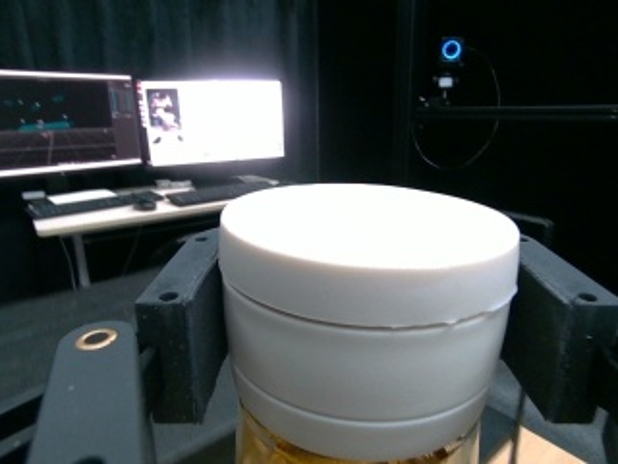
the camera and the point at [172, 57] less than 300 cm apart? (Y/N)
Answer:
Y.
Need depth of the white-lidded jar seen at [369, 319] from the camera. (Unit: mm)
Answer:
Approx. 60 mm.
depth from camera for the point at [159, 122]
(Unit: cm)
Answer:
Approx. 168.0 cm.
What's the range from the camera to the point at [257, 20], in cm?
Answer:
Approx. 189.0 cm.
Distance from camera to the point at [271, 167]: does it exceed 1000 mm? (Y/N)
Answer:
Y.
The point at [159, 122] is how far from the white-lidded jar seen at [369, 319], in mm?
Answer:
Approx. 1787 mm.
